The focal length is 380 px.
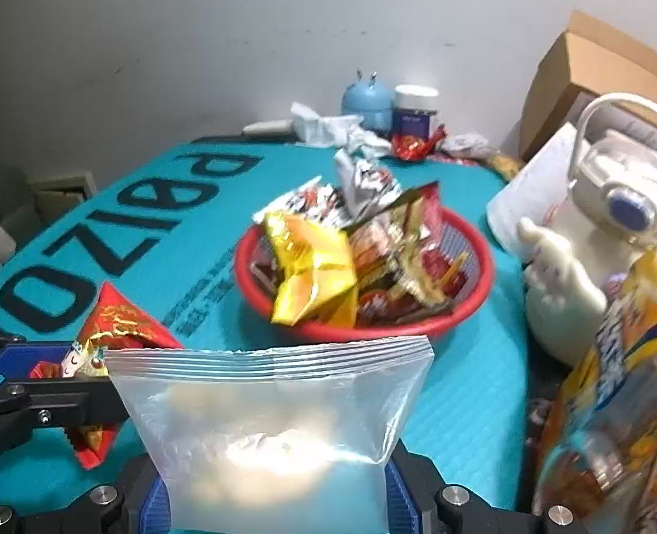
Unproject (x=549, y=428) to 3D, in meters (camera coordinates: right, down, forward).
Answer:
(0.136, 0.088, 0.180)

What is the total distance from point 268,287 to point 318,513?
19.0 centimetres

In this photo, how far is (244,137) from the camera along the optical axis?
66.4 centimetres

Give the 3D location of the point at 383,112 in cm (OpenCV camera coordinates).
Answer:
(9.1, -24.4, 55.2)

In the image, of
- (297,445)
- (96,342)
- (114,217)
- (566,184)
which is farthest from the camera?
(114,217)

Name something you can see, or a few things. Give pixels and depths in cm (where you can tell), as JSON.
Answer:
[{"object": "large orange snack bag", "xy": [653, 370]}, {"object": "clear zip bag", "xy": [270, 419]}, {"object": "white figure-shaped bottle", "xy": [586, 248], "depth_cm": 19.4}]

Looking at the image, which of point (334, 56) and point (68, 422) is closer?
point (68, 422)

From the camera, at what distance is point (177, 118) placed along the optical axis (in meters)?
0.73

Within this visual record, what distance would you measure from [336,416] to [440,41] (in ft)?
2.00

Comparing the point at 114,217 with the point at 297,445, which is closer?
the point at 297,445

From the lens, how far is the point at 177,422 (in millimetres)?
85

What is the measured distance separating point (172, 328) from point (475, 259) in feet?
0.78

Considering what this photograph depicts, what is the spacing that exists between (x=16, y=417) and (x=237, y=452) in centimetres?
7.3

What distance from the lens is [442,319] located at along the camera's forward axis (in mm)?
195

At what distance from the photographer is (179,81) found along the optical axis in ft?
2.21

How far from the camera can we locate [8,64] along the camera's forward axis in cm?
72.1

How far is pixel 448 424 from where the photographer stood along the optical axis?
0.668 feet

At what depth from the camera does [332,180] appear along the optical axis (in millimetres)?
479
